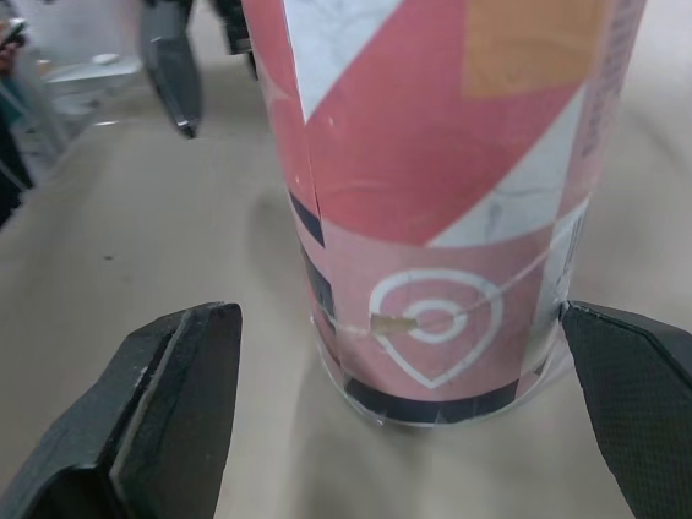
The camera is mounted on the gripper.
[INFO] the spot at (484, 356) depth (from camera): 9.3 centimetres
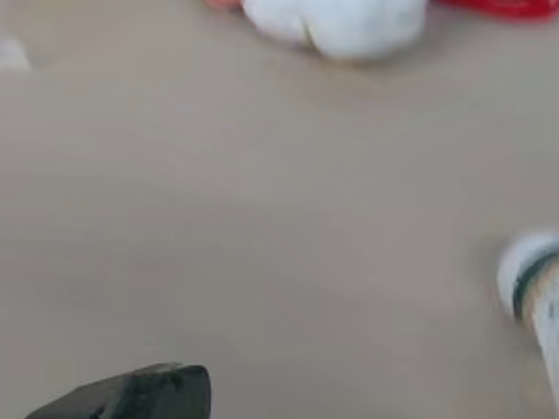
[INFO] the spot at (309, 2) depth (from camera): 31.6 centimetres
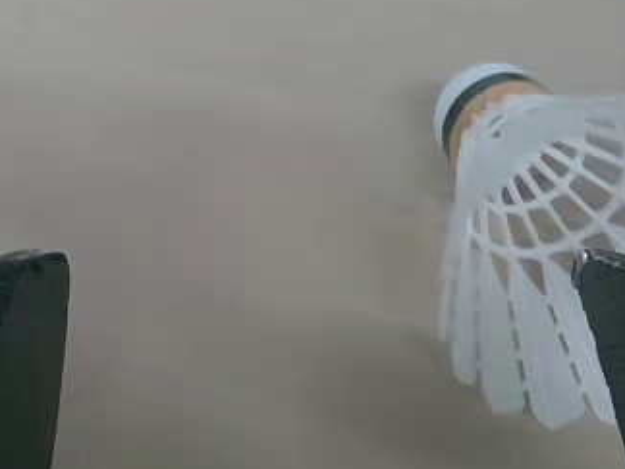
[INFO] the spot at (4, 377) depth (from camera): 7.0 centimetres
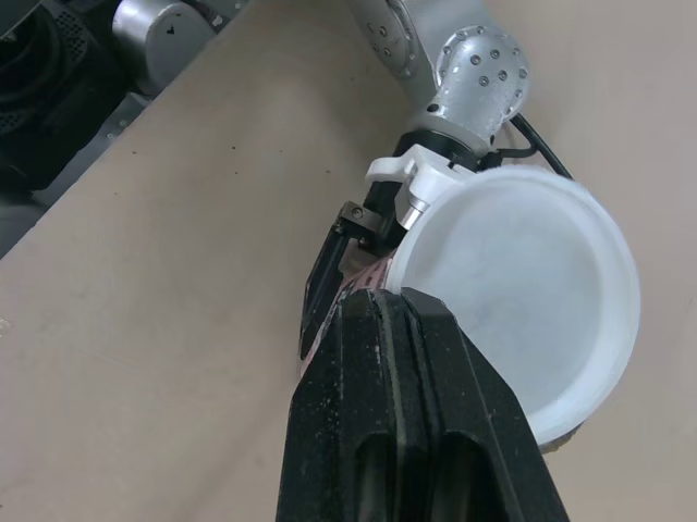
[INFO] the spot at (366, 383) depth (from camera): 6.3 centimetres
